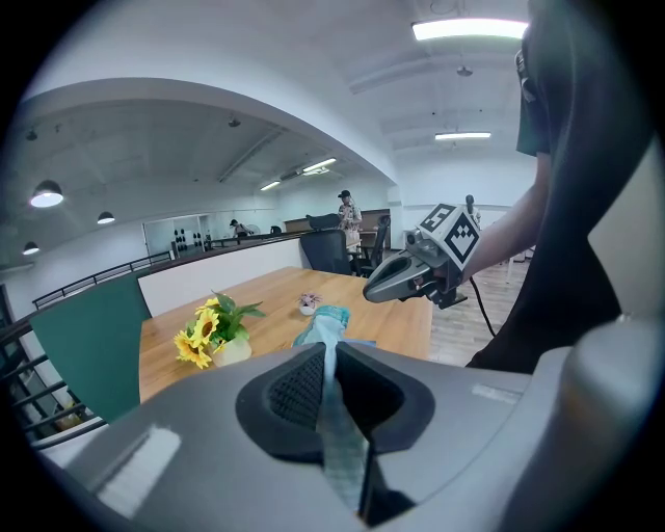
Any idea how far the checked fabric @ (323, 323) is from pixel (420, 336)? Use millimetres.

Around 411 mm.

Tell me if the checked fabric @ (323, 323) is beyond 150 mm from the camera. Answer yes or no.

No.

Estimate depth: pixel (301, 156). Use millimetres.

Around 3947 mm.

Pixel (422, 283) closer than pixel (310, 265)? Answer yes or no.

Yes.

Judging from the image, how far is pixel (310, 265) from pixel (422, 283)? Use millimetres.

Around 1280 mm.

